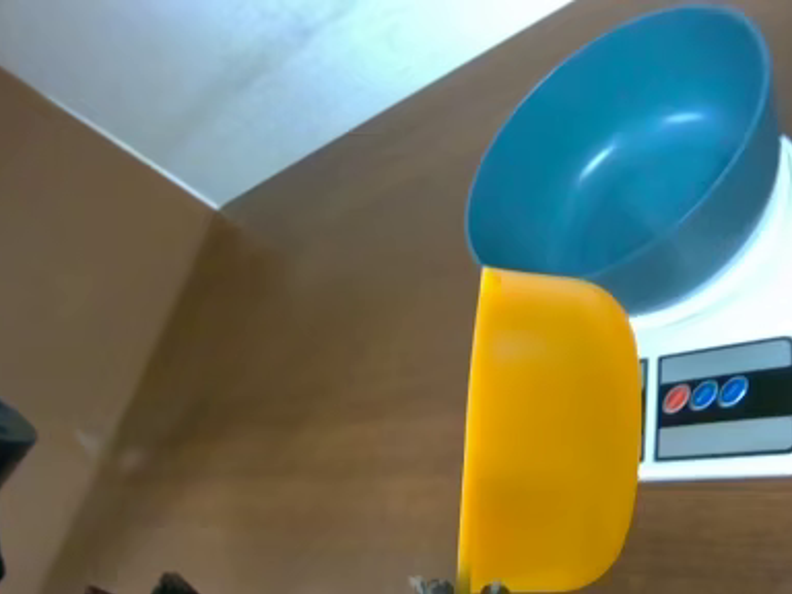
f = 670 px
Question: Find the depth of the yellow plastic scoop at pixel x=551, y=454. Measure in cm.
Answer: Roughly 10 cm.

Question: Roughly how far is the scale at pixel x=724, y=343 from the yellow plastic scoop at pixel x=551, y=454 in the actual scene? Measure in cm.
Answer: Approximately 25 cm.

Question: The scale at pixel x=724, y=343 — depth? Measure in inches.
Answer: The camera is 13 in from the scale at pixel x=724, y=343.

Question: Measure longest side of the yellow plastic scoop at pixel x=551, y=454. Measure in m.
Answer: It's 0.05 m long.

